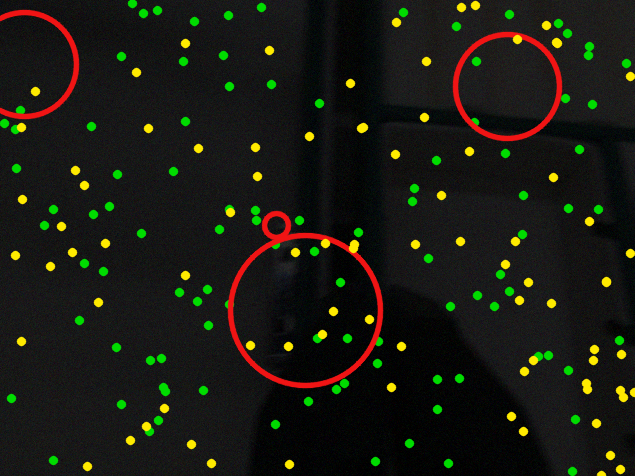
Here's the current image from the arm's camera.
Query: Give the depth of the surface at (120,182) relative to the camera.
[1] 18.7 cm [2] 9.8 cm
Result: [1]
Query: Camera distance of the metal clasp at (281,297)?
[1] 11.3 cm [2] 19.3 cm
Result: [1]
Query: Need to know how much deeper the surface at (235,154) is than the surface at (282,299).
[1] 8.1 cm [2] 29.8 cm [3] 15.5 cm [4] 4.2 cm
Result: [1]
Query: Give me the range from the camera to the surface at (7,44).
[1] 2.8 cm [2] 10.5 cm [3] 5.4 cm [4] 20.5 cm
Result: [4]
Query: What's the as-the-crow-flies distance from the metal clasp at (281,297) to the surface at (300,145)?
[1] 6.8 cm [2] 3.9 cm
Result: [2]
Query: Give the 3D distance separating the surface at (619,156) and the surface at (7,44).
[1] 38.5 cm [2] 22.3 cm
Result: [2]
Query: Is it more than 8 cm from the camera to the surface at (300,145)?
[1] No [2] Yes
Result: [2]
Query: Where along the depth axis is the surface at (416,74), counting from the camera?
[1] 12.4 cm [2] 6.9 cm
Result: [1]
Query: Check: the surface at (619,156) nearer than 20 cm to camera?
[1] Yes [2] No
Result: [1]
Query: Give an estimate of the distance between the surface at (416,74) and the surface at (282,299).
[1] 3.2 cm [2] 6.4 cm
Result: [2]
